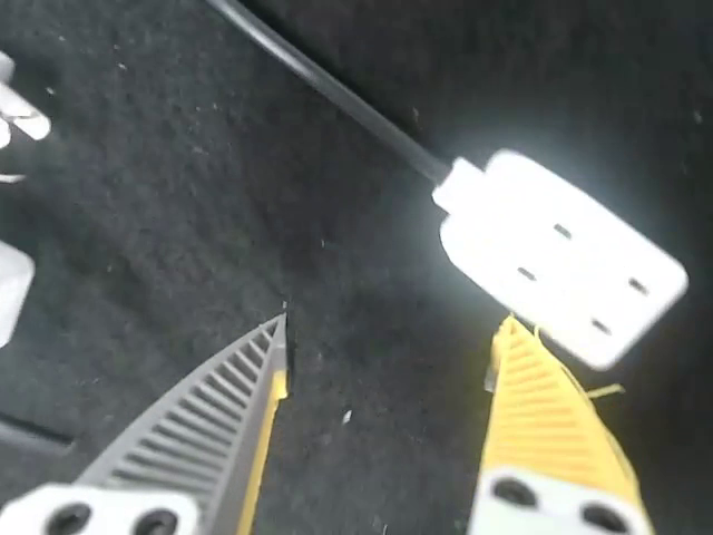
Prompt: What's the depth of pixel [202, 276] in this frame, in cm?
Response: About 14.0 centimetres from the camera.

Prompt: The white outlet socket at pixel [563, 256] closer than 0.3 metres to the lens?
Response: Yep

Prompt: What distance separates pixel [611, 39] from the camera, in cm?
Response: 12.1 centimetres.

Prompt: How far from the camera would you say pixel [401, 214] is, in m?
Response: Pixel [401, 214] sits about 0.135 metres away.

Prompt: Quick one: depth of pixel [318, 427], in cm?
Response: Pixel [318, 427] sits about 15.4 centimetres away.

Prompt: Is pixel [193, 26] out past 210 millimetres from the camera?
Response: Nope

